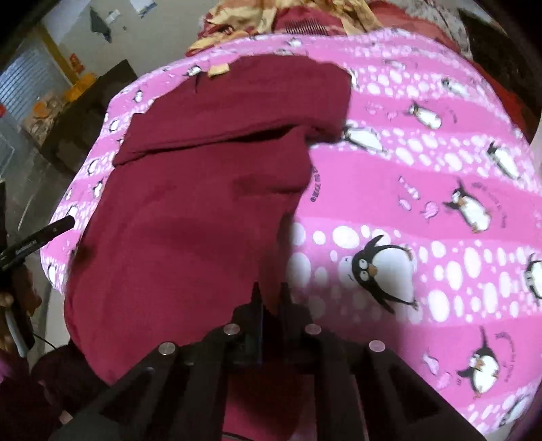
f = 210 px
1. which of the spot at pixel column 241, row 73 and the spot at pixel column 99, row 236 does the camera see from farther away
The spot at pixel column 241, row 73, by depth.
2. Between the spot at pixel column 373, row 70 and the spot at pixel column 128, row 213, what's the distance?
Around 15.8in.
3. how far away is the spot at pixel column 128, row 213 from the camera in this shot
8.6in from the camera.
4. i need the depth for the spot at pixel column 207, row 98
It's 11.1in away.
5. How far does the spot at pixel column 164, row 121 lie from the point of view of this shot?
It's roughly 11.1in from the lens.
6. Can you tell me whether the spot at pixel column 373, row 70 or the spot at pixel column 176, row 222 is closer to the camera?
The nearer one is the spot at pixel column 176, row 222.
